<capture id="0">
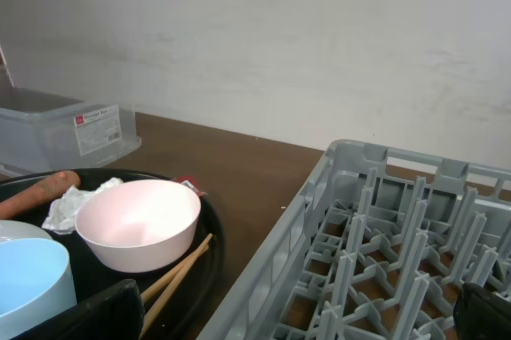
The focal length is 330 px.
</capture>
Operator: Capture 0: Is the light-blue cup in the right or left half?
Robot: Left
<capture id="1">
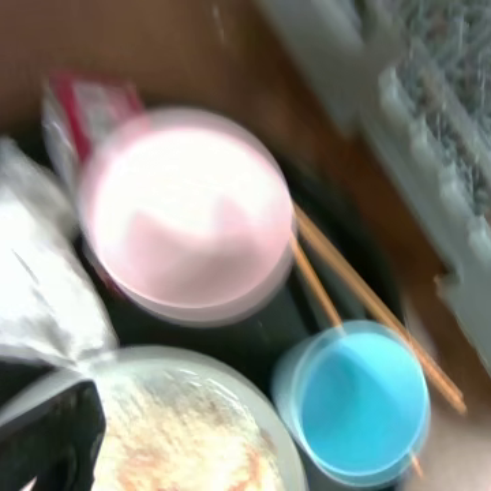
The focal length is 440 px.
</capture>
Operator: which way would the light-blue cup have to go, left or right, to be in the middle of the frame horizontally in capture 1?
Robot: Left
